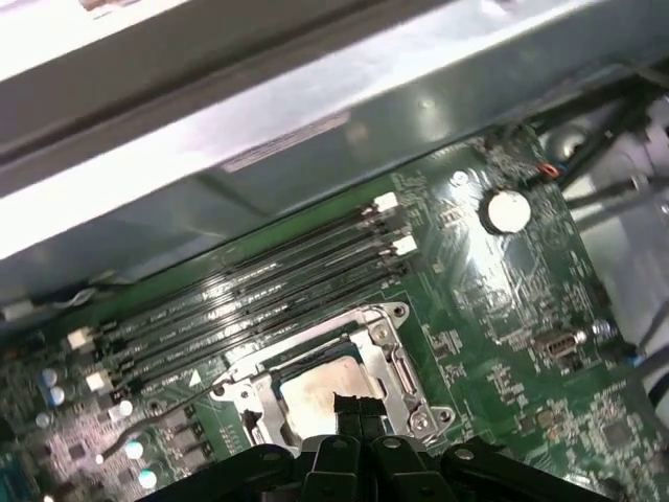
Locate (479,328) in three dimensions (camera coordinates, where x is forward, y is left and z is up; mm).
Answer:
(203, -72, -35)

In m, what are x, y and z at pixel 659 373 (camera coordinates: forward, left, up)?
(0.213, -0.170, -0.061)

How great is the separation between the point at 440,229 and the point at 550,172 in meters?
0.054

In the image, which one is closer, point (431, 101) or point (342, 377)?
point (431, 101)

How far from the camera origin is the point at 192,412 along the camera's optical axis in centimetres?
20.0

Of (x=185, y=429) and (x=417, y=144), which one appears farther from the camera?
(x=185, y=429)

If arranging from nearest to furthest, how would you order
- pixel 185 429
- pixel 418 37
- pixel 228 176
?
pixel 418 37
pixel 228 176
pixel 185 429

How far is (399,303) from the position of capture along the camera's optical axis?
20.0 cm

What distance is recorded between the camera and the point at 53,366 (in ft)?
0.651

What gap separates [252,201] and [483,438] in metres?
0.161

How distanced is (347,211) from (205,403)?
0.115 m

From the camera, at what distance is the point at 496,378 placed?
20.3 centimetres

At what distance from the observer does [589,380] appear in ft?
0.669

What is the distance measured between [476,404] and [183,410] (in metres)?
0.142

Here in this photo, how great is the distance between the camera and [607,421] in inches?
8.05

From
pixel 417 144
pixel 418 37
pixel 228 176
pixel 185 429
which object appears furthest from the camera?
pixel 185 429

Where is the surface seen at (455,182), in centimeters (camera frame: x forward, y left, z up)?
(20.0, -5.9, 3.6)

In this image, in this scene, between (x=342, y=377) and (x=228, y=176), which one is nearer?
(x=228, y=176)

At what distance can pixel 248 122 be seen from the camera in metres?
0.050

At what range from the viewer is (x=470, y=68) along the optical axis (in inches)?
3.85

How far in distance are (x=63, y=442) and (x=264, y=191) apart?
0.169 meters

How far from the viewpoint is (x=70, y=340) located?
181mm

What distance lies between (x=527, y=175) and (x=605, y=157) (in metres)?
0.056
